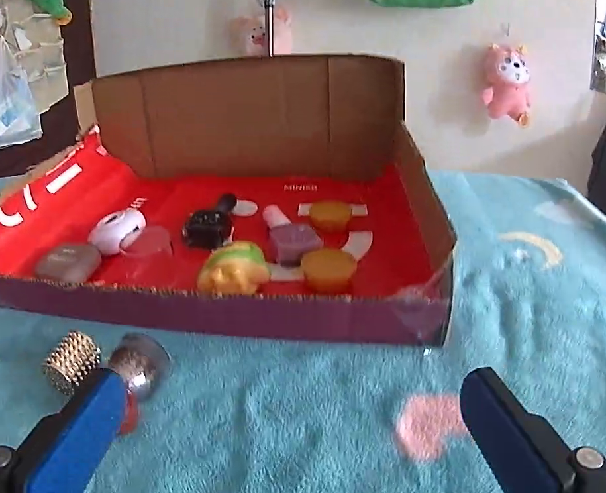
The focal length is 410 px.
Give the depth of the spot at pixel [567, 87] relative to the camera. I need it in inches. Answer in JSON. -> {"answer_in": 41.4}
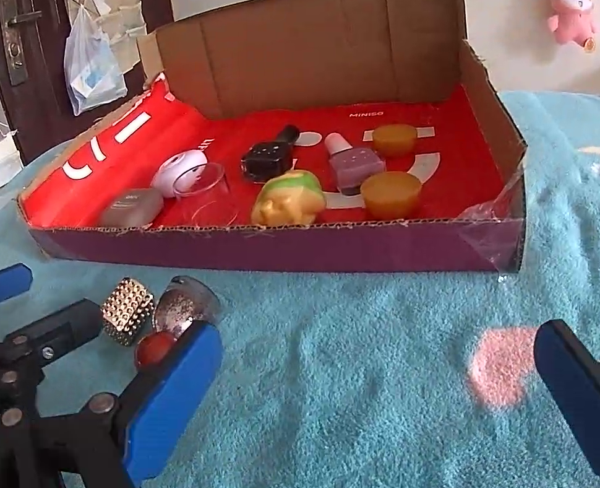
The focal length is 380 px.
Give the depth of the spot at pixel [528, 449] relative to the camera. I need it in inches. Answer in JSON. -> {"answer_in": 4.1}
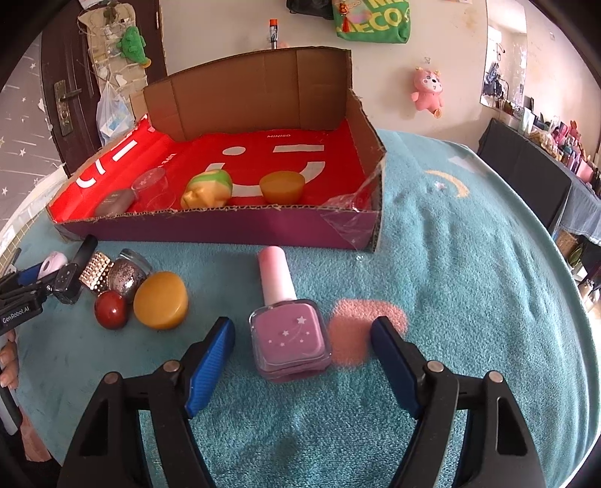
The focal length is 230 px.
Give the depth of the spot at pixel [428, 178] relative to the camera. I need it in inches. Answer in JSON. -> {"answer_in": 8.9}
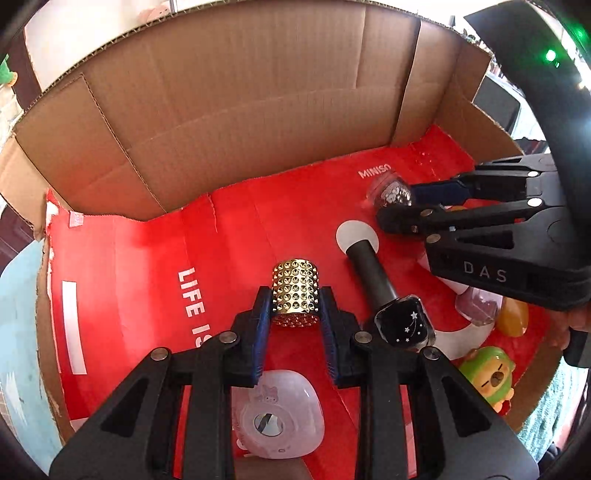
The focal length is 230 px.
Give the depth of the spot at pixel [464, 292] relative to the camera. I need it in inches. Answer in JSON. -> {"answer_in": 4.7}
